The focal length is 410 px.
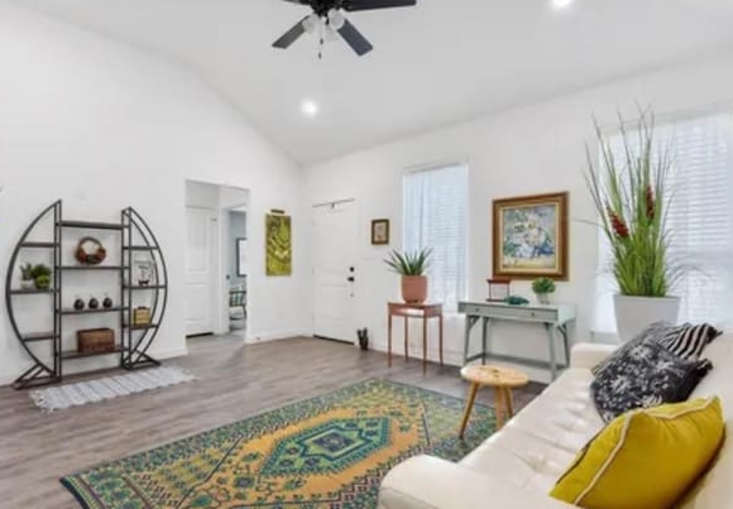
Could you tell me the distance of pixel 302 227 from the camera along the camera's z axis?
6.37 metres

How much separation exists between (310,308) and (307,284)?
375 millimetres

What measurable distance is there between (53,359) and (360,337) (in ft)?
10.9

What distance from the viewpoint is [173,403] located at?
10.5 ft

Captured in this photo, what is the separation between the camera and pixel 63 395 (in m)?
3.34

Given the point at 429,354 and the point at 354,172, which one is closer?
the point at 429,354

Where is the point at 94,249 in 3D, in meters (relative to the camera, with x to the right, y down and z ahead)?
(-2.88, -0.05, 4.23)

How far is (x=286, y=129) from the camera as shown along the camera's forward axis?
222 inches

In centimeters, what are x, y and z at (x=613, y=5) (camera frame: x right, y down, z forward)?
(173, -174, 298)

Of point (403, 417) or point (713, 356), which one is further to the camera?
point (403, 417)

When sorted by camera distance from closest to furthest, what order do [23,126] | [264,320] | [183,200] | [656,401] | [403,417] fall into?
1. [656,401]
2. [403,417]
3. [23,126]
4. [183,200]
5. [264,320]

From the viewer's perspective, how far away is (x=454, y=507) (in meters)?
0.94

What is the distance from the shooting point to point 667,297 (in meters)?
2.78

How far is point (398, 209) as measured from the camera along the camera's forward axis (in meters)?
5.16

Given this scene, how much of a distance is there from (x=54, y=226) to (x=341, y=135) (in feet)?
11.1

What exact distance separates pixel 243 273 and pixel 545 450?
6764 mm

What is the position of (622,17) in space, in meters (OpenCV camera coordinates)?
(1.83, -1.70, 3.04)

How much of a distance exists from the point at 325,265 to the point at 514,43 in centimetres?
375

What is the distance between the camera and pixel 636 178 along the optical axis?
3.07 m

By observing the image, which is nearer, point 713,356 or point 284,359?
point 713,356

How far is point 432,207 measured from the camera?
4.84m

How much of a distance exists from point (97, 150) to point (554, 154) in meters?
4.62

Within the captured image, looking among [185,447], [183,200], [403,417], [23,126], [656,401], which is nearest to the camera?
[656,401]
